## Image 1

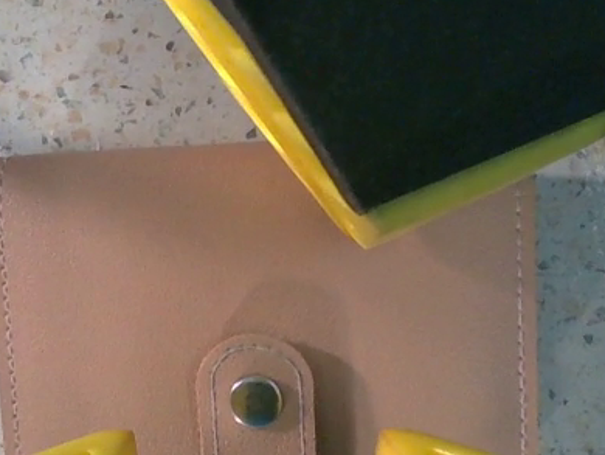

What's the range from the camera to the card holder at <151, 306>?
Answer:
11.4cm from the camera.
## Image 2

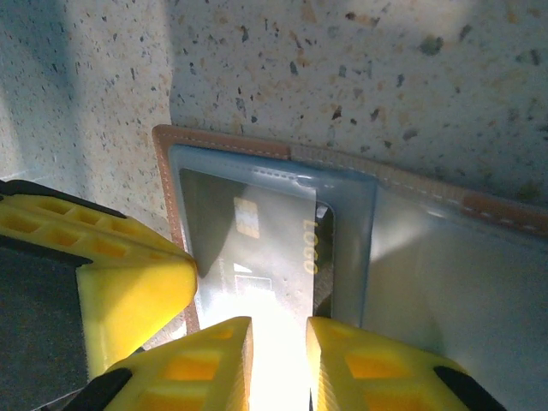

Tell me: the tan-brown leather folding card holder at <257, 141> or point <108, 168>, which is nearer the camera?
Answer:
Should be the tan-brown leather folding card holder at <257, 141>.
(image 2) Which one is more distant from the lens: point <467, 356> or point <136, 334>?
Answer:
Point <136, 334>.
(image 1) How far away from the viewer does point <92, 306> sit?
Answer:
Somewhere near 11.4cm.
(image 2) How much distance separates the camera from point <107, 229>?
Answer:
Estimated at 11.0cm.
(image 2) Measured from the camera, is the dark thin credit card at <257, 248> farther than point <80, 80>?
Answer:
No
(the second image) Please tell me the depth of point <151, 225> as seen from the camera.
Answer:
I'd estimate 15.9cm.
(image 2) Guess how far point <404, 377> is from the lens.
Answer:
I'd say 6.1cm.
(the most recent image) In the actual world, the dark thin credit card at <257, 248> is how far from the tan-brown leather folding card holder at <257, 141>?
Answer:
Just about 3.3cm.
